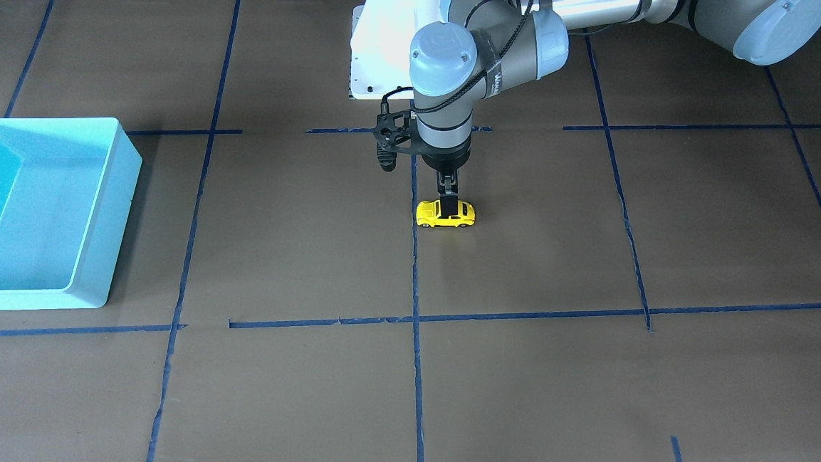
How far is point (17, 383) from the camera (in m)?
0.76
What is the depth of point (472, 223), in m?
0.91
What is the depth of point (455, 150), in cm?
68.6
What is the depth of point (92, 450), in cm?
73.3
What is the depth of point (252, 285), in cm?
84.7
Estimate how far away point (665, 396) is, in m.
0.80
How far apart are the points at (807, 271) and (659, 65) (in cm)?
53.1
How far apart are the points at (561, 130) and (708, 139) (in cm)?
30.7
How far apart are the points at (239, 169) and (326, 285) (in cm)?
29.9
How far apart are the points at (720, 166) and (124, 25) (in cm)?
130.1
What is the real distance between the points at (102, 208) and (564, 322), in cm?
79.0
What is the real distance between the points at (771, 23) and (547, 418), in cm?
63.7
